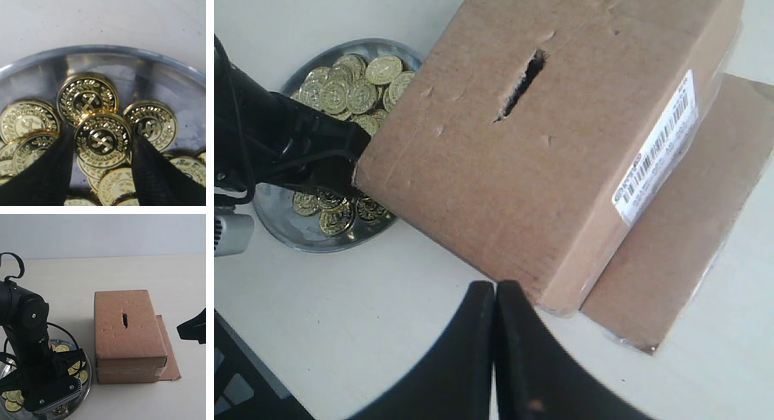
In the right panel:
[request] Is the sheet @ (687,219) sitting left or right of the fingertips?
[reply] right
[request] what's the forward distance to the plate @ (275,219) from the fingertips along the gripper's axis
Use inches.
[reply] 9.9 inches
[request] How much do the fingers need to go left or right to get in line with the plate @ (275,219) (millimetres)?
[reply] left by 187 millimetres
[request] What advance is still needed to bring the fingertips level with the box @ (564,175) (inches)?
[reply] 3.6 inches
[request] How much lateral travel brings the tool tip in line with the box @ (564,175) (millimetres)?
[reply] right by 36 millimetres
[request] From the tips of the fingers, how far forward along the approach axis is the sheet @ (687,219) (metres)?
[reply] 0.154 metres
